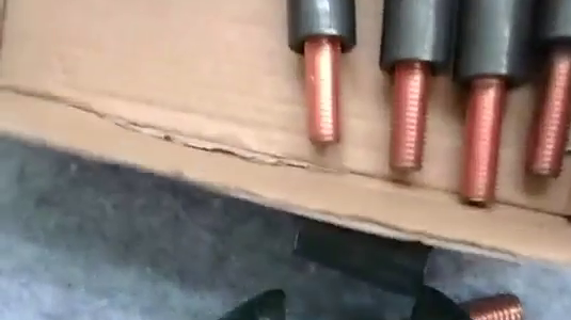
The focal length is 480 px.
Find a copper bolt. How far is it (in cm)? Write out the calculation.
Pixel: (411, 76)
Endpoints: (408, 172), (412, 61)
Size in pixels = √((412 − 408)² + (172 − 61)²) = 111 px
Real size ≈ 2.8 cm
Depth = focal length × real size / size in pixels = 480 × 2.8 / 111 = 12.1 cm
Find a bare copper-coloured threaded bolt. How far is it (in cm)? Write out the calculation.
Pixel: (556, 111)
Endpoints: (541, 175), (568, 48)
Size in pixels = √((568 − 541)² + (175 − 48)²) = 130 px
Real size ≈ 3.2 cm
Depth = focal length × real size / size in pixels = 480 × 3.2 / 130 = 11.8 cm
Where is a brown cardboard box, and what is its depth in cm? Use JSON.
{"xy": [155, 65], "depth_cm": 14.3}
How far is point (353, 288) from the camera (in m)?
0.141
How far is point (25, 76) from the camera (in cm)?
14.7
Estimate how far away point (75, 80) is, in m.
0.146
